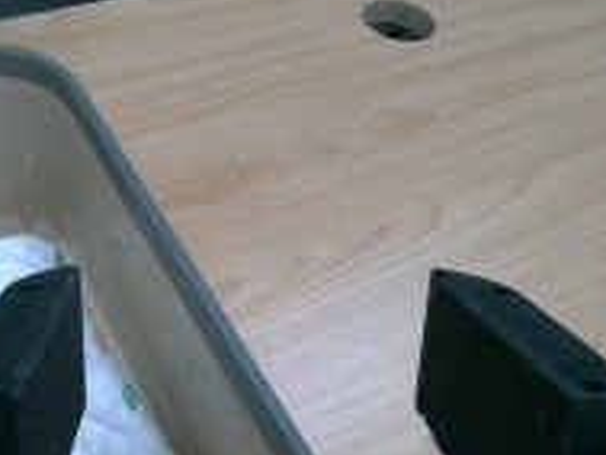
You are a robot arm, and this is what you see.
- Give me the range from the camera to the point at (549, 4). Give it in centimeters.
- The depth is 53.6 cm.
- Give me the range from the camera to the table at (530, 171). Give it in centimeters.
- The depth is 40.8 cm.
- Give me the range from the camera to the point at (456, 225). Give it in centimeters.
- The depth is 36.8 cm.
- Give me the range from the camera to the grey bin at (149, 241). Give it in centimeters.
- The depth is 21.8 cm.
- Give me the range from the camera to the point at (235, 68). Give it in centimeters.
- The depth is 42.0 cm.
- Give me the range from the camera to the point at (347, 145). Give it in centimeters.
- The depth is 39.4 cm.
